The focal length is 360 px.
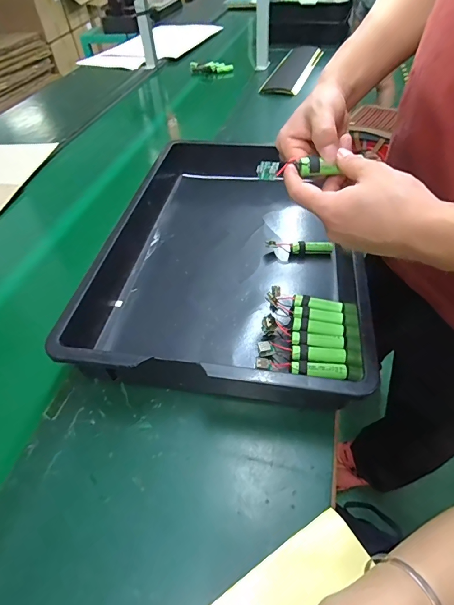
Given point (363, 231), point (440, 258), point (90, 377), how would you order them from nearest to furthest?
point (440, 258) → point (363, 231) → point (90, 377)

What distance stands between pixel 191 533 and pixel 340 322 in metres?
0.30

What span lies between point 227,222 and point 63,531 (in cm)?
52.6

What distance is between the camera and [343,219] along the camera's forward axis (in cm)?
32.2

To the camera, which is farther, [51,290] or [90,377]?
[51,290]

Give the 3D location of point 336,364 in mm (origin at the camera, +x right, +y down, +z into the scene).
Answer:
(133, 75, 436)

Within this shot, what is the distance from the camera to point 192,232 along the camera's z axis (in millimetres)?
660

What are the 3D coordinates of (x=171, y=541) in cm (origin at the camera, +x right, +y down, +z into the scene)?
(-5.3, 22.7, 33.9)

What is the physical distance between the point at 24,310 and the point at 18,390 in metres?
0.14

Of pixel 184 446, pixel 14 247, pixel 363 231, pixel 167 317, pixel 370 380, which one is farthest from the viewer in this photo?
pixel 14 247

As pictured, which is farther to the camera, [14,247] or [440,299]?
[14,247]

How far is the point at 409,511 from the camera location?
100.7cm

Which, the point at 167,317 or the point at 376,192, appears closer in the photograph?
the point at 376,192

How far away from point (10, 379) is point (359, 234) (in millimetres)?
587

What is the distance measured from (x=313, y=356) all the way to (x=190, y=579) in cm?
26.0

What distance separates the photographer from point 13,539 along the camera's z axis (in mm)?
344

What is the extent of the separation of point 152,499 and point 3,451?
13.41 inches

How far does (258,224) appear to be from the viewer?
66.3cm

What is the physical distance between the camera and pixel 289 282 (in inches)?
21.99

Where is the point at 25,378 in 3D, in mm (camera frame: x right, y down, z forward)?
(-346, 131, 614)

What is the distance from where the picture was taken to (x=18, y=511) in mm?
358

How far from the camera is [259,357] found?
0.44 metres

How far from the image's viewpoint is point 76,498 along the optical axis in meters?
0.36
